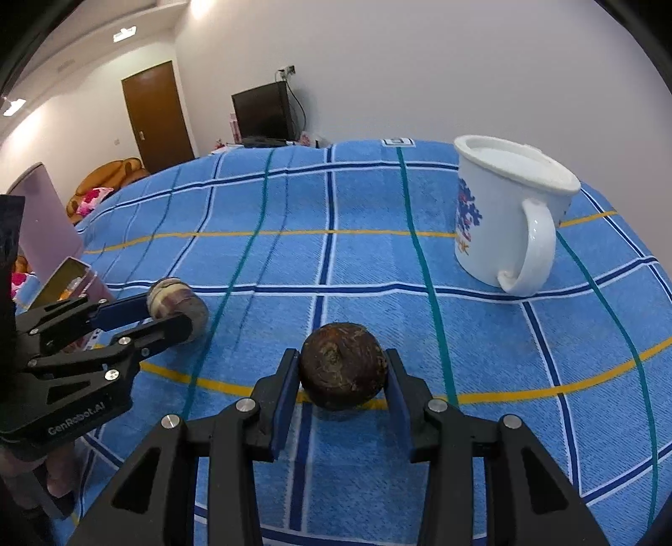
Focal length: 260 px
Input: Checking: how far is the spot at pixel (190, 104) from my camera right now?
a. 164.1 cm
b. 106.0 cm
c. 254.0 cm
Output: c
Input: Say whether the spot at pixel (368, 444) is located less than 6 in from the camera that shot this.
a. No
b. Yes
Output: b
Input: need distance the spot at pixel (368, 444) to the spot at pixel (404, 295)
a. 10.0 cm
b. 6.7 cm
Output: a
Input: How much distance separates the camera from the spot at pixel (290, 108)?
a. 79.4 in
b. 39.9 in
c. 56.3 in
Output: c
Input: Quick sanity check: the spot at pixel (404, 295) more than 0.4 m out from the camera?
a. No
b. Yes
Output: a
